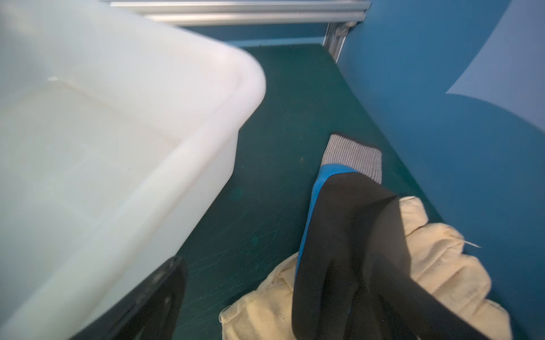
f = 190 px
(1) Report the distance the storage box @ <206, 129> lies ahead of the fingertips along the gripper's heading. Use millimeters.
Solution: 52
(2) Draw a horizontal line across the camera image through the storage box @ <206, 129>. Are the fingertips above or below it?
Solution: below
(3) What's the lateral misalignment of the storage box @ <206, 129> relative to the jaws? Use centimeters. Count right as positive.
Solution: -4.2
